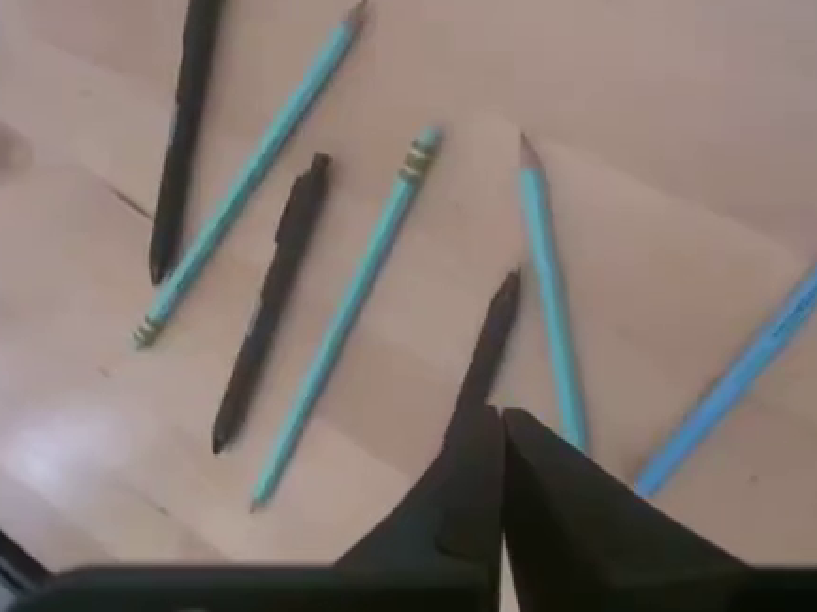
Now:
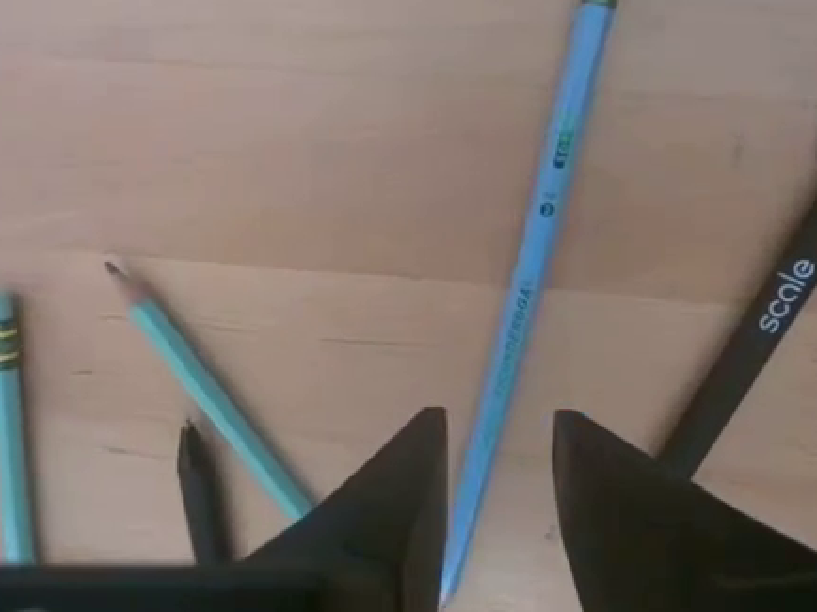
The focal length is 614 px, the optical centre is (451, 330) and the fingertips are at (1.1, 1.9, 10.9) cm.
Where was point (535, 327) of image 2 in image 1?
out of view
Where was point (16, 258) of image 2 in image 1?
[458, 107]
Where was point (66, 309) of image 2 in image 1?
[473, 155]
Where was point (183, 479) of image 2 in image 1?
[492, 309]
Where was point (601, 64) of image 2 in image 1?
out of view
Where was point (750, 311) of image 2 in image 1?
out of view
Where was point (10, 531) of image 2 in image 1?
[343, 307]
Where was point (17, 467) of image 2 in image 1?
[377, 256]
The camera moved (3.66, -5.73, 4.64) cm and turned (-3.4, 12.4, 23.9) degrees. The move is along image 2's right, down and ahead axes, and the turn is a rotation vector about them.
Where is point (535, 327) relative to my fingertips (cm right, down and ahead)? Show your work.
Match in image 1: out of view, so can't triangulate
Depth by eye ≈ 15.8 cm
Right of the camera = (x - centre x) × depth / focal length = (535 - 451) × 15.8 / 614 = 2.2 cm
Down from the camera = (y - centre y) × depth / focal length = (327 - 330) × 15.8 / 614 = -0.1 cm
Offset = (right, down, depth) - fingertips = (2.2, -0.1, 15.8) - (1.1, 1.9, 10.9) = (1.1, -2.0, 4.9) cm
Between the fingers? no
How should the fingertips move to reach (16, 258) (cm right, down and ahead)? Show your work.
Match in image 1: (458, 107)
Lens distortion: small
Without the rotation = (458, 107) rotated by (3.4, -12.4, -23.9) degrees = (220, 102)
Shift in x = 220 - 16 = 204 px
Pixels from centre = 220 - 451 = -231 px
Depth = (focal length × move right - pixels from centre × move ahead) / shift = (614 × 3.66 - (-231) × 4.64) / 204 = (2247.24 - (-1071.84)) / 204 = 3319.08 / 204 = 16.3 cm
Right of the camera ≈ -11.7 cm
Down from the camera ≈ -1.9 cm
Offset = (right, down, depth) - fingertips = (-11.7, -1.9, 16.3) - (1.1, 1.9, 10.9) = (-12.8, -3.8, 5.4) cm
Between the fingers? no
